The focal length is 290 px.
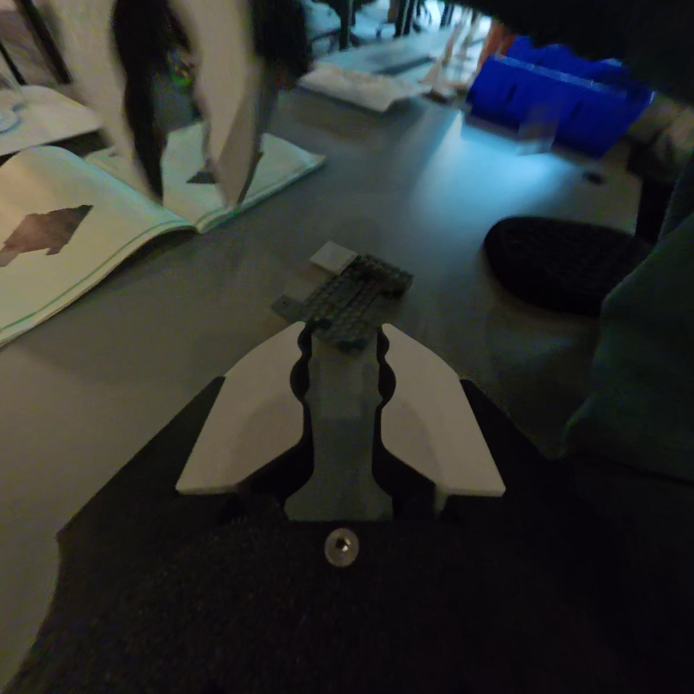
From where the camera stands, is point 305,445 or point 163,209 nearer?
point 305,445

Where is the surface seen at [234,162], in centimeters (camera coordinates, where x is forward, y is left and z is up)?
(12.9, 5.0, 8.2)

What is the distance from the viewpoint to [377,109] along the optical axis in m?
0.460

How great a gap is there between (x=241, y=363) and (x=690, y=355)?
0.198 meters

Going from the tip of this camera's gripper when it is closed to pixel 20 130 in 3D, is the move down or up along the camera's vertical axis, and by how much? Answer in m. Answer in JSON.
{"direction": "up", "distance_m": 0.237}

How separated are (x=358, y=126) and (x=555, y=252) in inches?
13.56

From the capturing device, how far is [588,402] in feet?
0.591

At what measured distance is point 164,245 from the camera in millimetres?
261

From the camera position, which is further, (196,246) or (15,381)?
(196,246)

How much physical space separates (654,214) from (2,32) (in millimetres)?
4356

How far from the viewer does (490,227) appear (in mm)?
331

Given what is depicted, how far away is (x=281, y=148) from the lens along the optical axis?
1.227ft

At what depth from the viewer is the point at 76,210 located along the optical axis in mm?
245

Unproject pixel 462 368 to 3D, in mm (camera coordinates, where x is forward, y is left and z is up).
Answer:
(222, -88, -16)

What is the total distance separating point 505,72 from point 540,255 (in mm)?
495

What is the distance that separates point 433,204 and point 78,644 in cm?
39.6

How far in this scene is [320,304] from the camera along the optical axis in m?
0.241

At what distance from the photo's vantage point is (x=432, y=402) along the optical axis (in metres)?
0.085

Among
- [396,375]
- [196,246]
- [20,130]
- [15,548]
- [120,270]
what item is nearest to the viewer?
[396,375]

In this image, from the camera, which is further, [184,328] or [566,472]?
[184,328]

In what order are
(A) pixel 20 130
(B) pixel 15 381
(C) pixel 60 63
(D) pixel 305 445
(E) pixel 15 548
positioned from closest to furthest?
1. (D) pixel 305 445
2. (E) pixel 15 548
3. (B) pixel 15 381
4. (A) pixel 20 130
5. (C) pixel 60 63

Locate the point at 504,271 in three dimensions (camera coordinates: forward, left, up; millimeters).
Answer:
(275, -149, 71)

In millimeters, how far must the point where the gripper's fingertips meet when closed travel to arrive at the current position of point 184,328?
139

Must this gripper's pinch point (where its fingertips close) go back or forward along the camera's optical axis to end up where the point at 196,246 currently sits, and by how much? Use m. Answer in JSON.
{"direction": "forward", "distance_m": 0.121}

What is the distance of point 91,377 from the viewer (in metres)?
0.188

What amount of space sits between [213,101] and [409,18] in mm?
4396

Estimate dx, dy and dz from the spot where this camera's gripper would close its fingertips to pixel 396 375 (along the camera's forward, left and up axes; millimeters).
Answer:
(-49, -17, -18)
